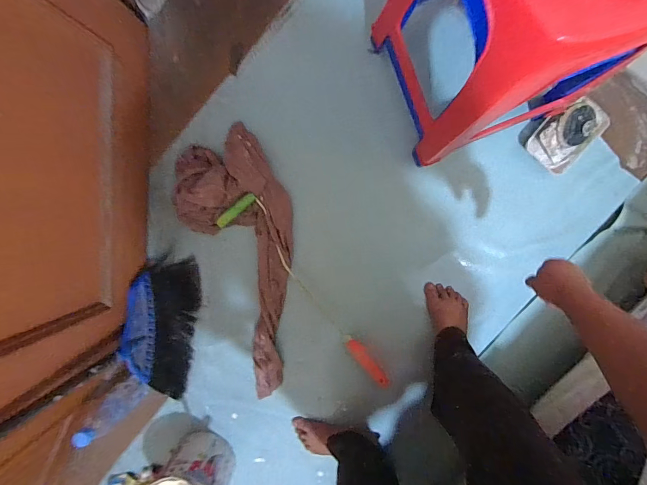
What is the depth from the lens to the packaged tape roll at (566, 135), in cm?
84.8
